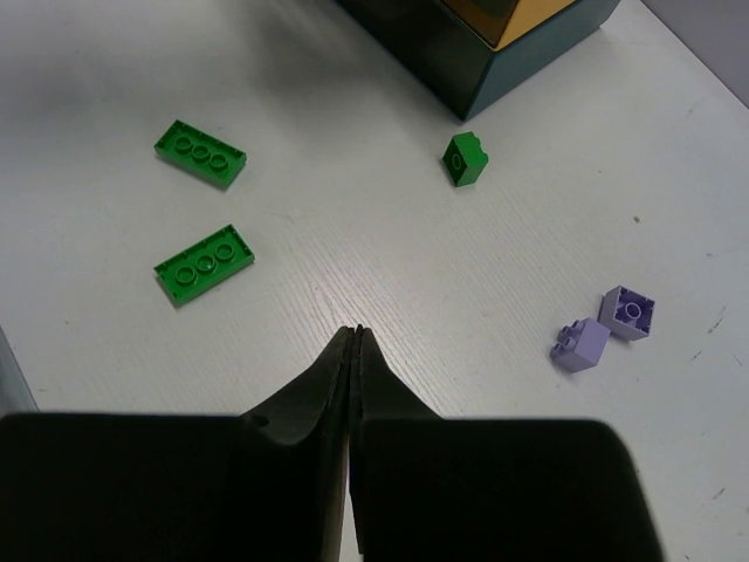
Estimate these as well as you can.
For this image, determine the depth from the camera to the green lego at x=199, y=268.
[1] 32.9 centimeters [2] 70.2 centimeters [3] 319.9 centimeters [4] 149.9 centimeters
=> [1]
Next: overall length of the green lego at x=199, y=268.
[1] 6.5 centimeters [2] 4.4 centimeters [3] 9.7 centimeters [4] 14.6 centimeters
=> [1]
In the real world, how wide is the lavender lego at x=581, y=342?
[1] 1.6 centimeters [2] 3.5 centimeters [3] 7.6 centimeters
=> [2]
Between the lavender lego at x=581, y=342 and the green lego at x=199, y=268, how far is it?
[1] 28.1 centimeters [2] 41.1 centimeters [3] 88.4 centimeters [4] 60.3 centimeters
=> [1]
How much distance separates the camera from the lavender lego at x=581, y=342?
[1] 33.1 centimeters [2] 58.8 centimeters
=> [1]
